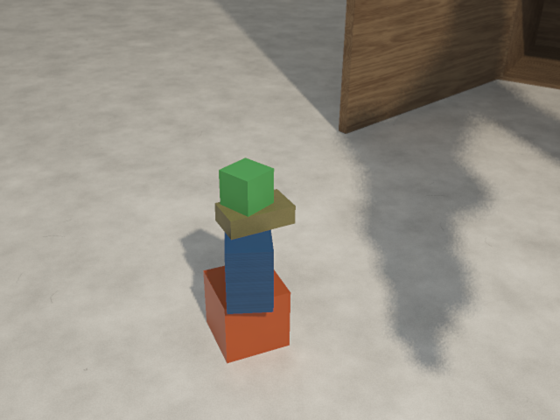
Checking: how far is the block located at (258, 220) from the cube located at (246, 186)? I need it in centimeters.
2.7
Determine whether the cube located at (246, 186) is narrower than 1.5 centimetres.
no
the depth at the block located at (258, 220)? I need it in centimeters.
39.2
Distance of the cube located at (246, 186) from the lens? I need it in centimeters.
37.7
